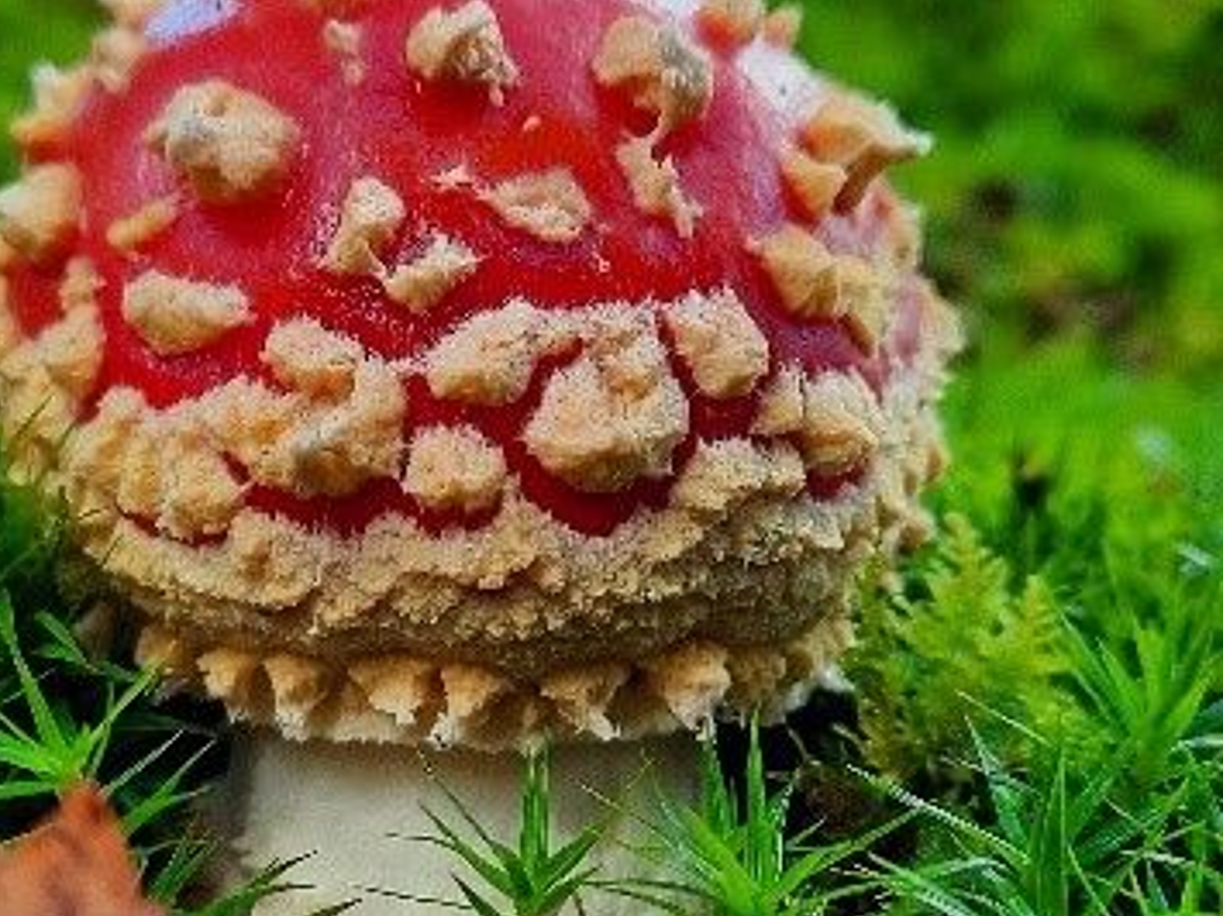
* **deeper object, the mushroom stem vs the fallen leaf at x=60, y=897:** the mushroom stem
* **the mushroom at x=463, y=366 camera distance:** 7.7 inches
